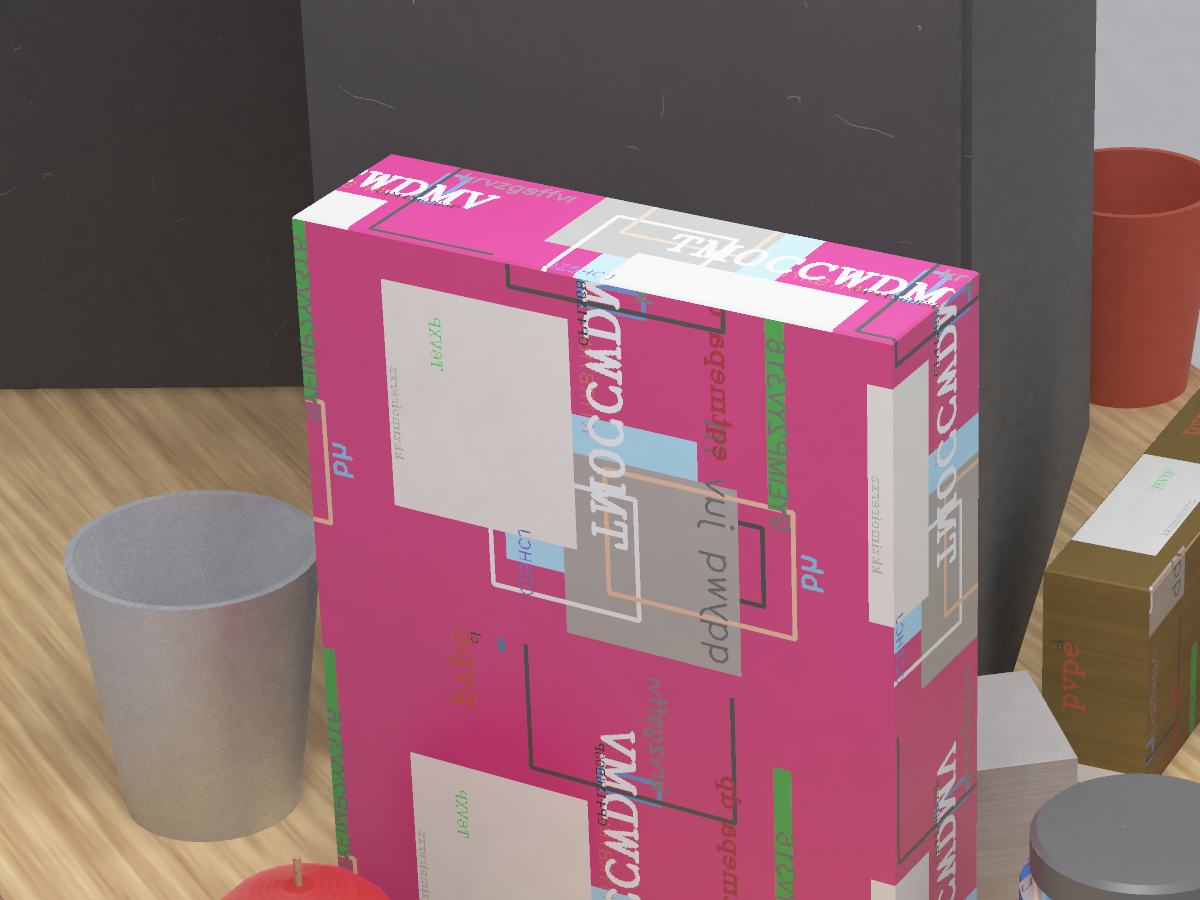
depth of the cup at <1143, 275> = 1.78 metres
the cup at <1143, 275> to pixel <416, 262> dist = 0.53 metres
shallower of pixel <683, 848> and pixel <106, 484> = pixel <683, 848>
camera-to-pixel <416, 262> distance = 1.33 metres
less depth (pixel <226, 662> vs pixel <679, 345>) = pixel <679, 345>
